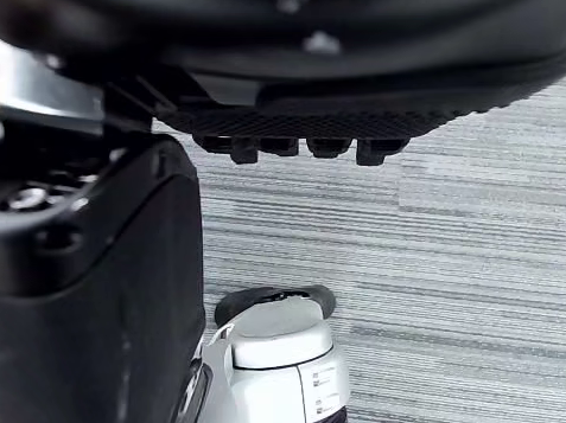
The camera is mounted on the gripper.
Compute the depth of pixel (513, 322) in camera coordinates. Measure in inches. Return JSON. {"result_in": 23.1}
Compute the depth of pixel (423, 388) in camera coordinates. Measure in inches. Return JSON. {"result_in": 22.7}
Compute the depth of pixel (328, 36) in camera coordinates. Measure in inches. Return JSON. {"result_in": 1.8}
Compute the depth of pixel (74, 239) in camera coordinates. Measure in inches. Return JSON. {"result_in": 2.4}
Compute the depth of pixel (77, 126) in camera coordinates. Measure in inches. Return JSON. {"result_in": 2.4}
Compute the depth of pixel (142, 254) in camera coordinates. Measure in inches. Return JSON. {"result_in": 3.1}
